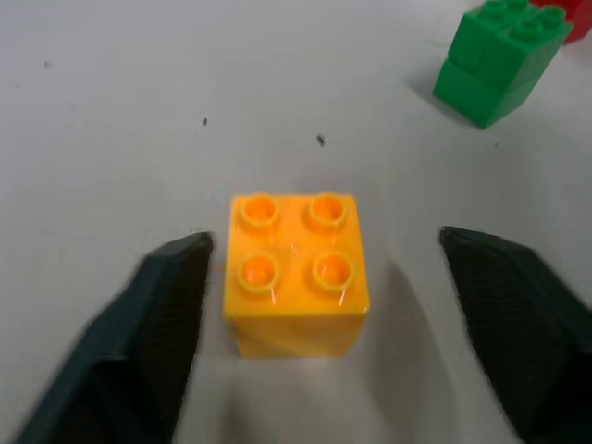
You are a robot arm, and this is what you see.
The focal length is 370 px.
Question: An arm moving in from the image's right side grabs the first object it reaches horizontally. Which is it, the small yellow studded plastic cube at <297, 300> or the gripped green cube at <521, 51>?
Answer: The gripped green cube.

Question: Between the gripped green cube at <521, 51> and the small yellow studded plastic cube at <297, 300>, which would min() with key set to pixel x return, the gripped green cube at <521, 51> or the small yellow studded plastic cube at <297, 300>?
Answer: The small yellow studded plastic cube.

